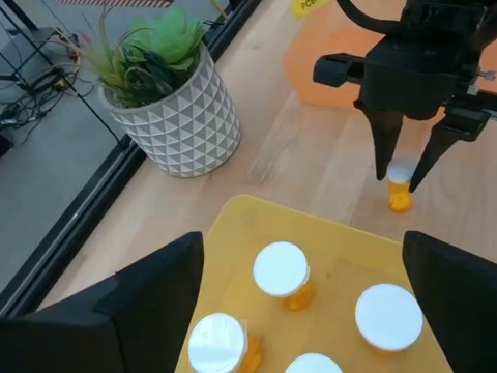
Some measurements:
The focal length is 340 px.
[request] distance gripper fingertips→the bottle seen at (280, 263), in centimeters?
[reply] 16.6 cm.
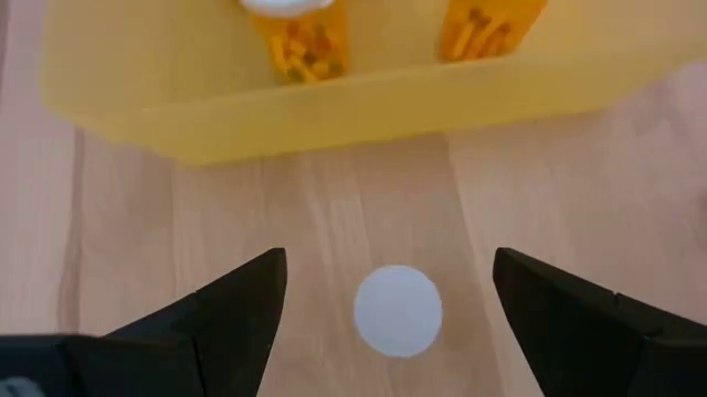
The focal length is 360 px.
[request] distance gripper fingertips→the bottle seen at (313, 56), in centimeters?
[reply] 11.3 cm.
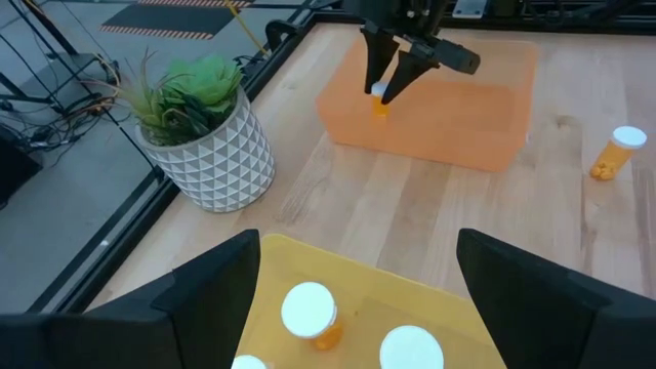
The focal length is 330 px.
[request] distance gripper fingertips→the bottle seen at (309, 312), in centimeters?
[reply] 18.1 cm.
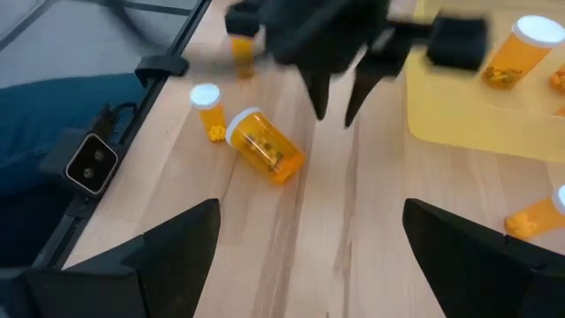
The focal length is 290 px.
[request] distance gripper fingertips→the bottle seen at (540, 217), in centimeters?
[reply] 22.4 cm.
